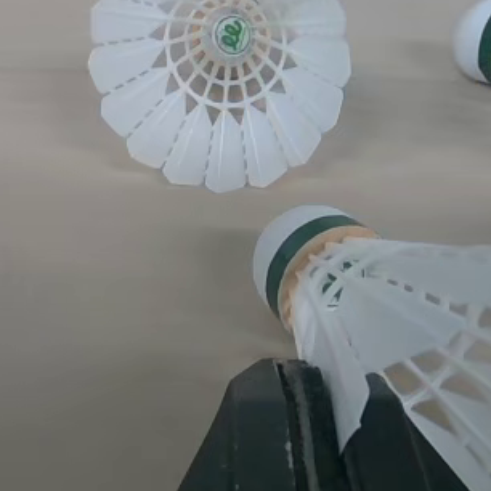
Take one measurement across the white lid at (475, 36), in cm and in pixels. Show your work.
True size: about 2.5 cm
Endpoints: (466, 74), (485, 0)
Apparent size = sqrt((485 - 466)^2 + (74 - 0)^2) = 76 px
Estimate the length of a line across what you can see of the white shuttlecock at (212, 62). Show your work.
True size: about 6.8 cm
Endpoints: (90, 62), (348, 62)
Apparent size = 348 - 90 = 258 px
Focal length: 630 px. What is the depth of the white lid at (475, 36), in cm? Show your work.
Distance = focal length * true size / apparent size = 630 * 2.5 / 76 = 20.7 cm
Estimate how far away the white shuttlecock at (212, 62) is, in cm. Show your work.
Distance = focal length * true size / apparent size = 630 * 6.8 / 258 = 16.6 cm
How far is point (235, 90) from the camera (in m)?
0.170
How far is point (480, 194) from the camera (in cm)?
18.3
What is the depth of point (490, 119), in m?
0.209
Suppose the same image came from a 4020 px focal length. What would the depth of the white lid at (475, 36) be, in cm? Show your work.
Distance = focal length * true size / apparent size = 4020 * 2.5 / 76 = 132.2 cm
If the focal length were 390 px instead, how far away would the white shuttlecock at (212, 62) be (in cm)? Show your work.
Distance = focal length * true size / apparent size = 390 * 6.8 / 258 = 10.3 cm
